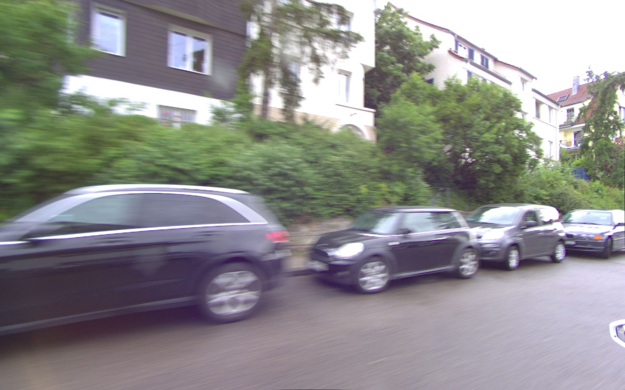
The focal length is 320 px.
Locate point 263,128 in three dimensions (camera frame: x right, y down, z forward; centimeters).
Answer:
(-163, -211, 1024)

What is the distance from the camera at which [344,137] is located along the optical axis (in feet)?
34.6

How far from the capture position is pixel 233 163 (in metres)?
7.49

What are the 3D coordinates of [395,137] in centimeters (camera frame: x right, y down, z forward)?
(257, -183, 1025)

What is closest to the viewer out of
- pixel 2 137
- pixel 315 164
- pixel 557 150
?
pixel 2 137

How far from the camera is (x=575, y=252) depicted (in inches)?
398

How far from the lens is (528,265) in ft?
25.8

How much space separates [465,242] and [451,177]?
34.8 ft

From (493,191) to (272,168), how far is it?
11.0m

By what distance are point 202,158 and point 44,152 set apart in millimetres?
2841

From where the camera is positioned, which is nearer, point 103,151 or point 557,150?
point 103,151

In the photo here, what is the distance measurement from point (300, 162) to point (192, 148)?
261 centimetres

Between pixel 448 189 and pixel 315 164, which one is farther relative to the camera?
pixel 448 189

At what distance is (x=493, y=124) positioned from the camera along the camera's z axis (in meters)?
13.6

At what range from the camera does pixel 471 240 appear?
660 cm

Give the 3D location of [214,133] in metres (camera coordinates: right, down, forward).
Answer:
(-2.71, -1.66, 8.62)

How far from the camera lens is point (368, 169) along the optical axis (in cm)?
1007

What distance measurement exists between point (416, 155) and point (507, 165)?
22.7ft

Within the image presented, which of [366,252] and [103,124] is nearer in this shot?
[366,252]

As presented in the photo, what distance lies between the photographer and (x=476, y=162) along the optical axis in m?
13.6

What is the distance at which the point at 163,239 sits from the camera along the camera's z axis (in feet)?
11.6

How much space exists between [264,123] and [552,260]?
9099mm

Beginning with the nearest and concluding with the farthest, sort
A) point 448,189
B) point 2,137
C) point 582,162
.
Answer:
1. point 2,137
2. point 448,189
3. point 582,162
